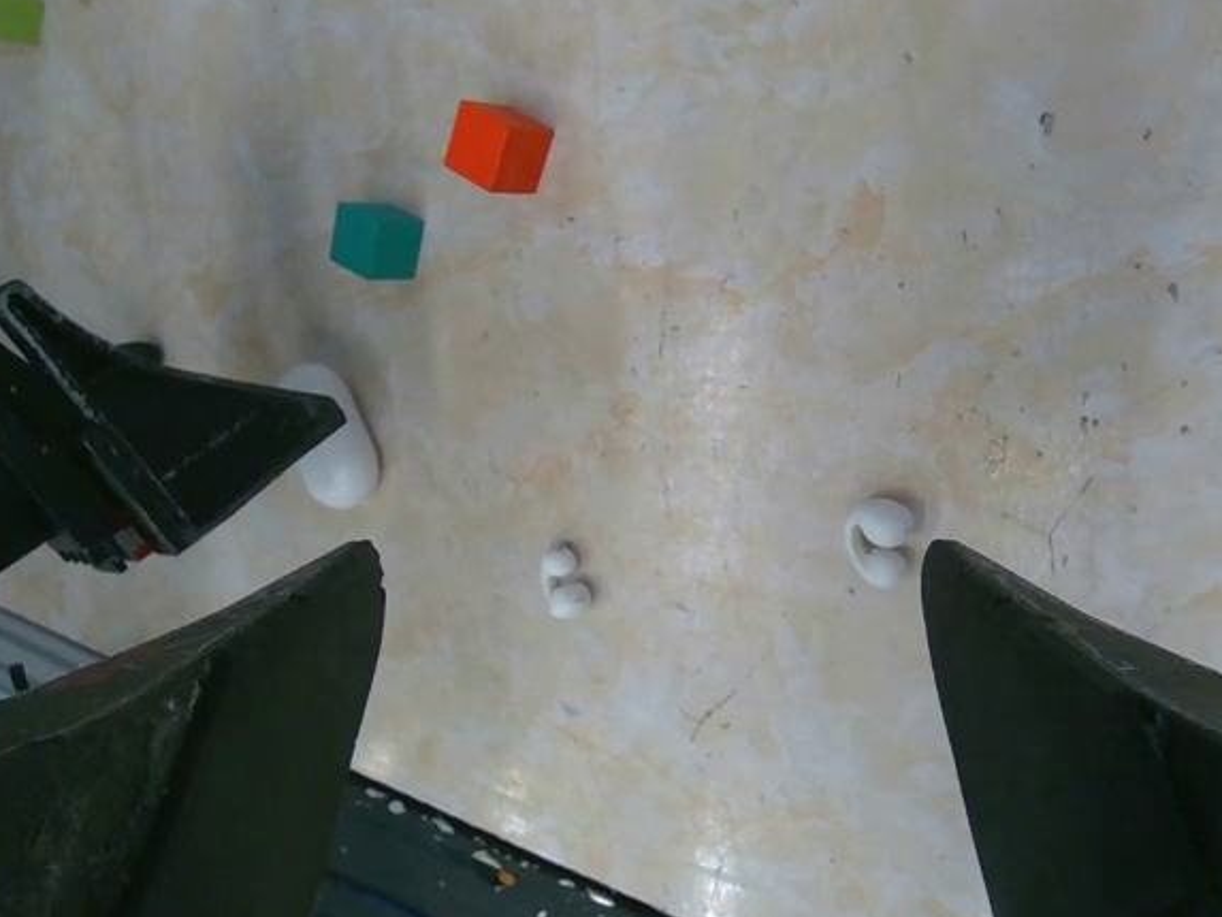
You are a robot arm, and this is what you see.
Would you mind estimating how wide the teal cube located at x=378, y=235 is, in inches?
Somewhere near 1.3 inches.
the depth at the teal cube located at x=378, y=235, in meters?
Approximately 0.361 meters.
